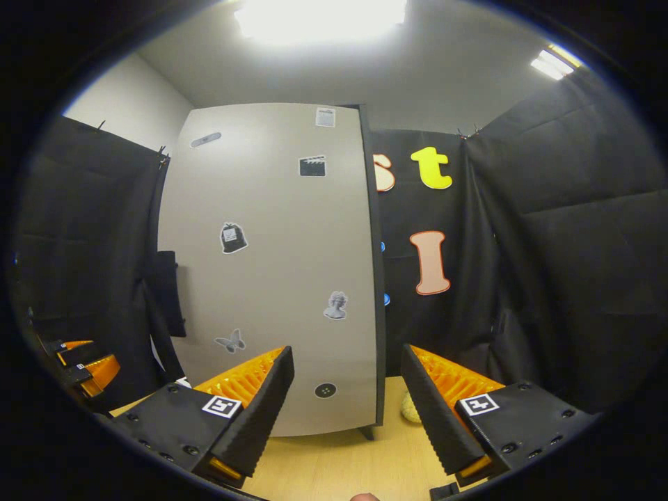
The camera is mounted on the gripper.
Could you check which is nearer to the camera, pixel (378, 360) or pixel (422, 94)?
Depth-wise, of pixel (378, 360) and pixel (422, 94), the nearer is pixel (378, 360).
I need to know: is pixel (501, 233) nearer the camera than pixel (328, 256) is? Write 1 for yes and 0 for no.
0
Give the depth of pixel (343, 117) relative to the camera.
Seen from the camera, pixel (343, 117) lies at a depth of 14 in.
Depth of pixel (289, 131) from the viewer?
In camera coordinates, pixel (289, 131) has a depth of 13 in.
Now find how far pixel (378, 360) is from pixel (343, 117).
Between pixel (343, 117) and pixel (378, 360), the distance is 20 in.
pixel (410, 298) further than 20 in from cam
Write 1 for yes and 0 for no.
1
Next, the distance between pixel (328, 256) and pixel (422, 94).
The real-world distance between pixel (328, 256) and pixel (422, 94) is approximately 57 in.
